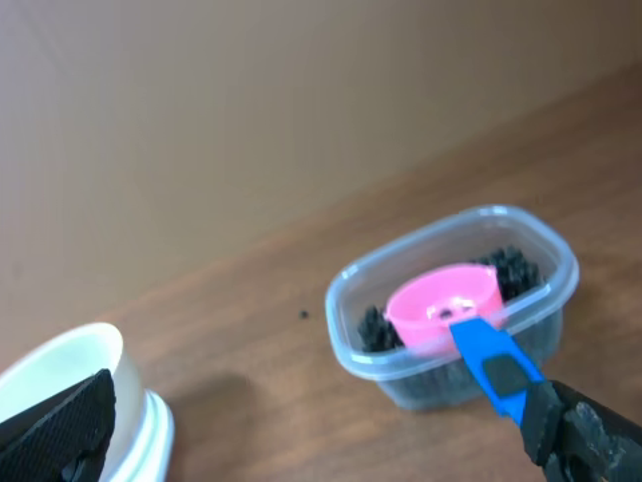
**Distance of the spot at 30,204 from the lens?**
591 mm

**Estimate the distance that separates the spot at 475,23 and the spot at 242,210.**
396 mm

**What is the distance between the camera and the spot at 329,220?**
595 mm

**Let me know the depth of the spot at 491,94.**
589 mm

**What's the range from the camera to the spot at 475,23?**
545 mm

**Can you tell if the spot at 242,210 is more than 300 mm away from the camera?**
yep

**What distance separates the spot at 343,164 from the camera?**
613 mm

